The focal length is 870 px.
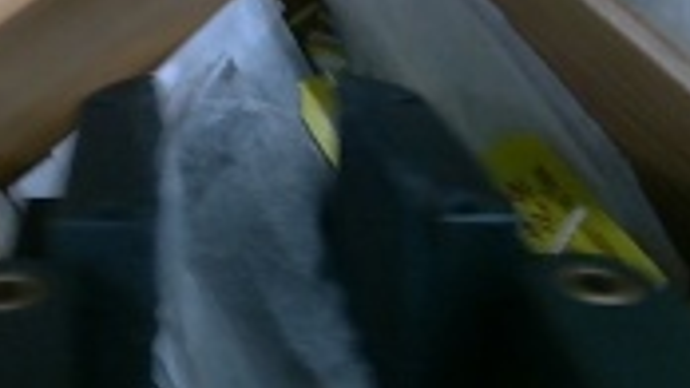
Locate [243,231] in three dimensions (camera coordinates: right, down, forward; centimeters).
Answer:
(-1.1, 0.4, 9.1)

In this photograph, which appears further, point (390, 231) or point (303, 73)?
point (303, 73)

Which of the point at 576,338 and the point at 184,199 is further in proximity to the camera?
the point at 184,199

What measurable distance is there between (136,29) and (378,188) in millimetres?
43

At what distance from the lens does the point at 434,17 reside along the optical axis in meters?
0.107

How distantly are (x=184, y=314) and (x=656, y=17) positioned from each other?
6.5 centimetres

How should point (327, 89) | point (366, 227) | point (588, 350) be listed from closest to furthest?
1. point (588, 350)
2. point (366, 227)
3. point (327, 89)

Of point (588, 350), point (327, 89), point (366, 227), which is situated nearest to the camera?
point (588, 350)

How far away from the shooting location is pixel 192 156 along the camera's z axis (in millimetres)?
93

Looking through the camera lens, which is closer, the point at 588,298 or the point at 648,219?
the point at 588,298

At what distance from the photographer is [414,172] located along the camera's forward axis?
0.077 meters

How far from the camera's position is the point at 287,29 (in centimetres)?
12.4

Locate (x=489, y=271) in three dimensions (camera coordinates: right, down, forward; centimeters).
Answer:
(1.1, 0.6, 7.4)

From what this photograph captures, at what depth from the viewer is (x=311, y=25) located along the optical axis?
128mm

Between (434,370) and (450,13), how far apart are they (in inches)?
1.80

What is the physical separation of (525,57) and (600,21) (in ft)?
0.036

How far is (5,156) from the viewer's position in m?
0.101

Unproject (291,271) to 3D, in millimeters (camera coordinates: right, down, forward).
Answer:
(-6, 8, 90)

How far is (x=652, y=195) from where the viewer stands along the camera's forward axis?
0.103 metres

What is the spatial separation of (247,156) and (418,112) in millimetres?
19

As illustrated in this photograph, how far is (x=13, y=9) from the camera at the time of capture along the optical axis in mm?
86

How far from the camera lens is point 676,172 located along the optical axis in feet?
0.322

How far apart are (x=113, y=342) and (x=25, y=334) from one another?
0.013 meters
